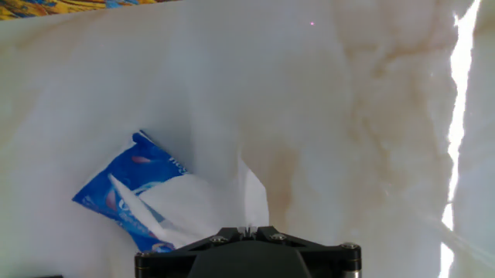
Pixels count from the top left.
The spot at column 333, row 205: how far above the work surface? 0.0 centimeters
